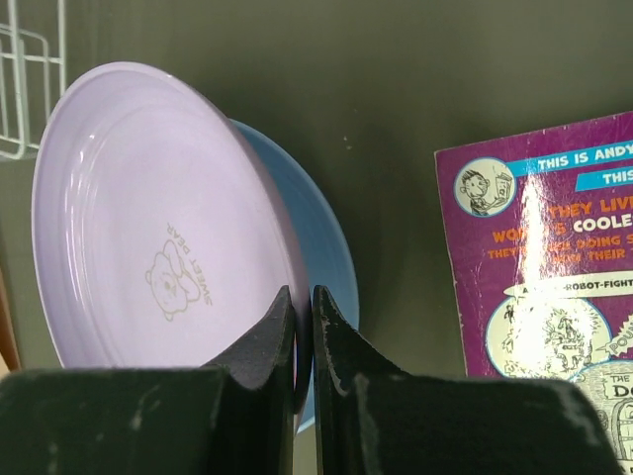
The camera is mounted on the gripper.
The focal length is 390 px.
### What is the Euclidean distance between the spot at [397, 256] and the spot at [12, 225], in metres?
Roughly 0.368 m in a straight line.

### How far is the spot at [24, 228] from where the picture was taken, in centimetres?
35.5 cm from the camera.

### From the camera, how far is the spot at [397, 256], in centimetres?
Its depth is about 20.4 cm.

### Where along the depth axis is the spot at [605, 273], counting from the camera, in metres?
It's roughly 0.143 m from the lens.

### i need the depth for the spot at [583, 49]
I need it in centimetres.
15.6 cm.

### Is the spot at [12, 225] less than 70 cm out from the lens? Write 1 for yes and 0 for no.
1

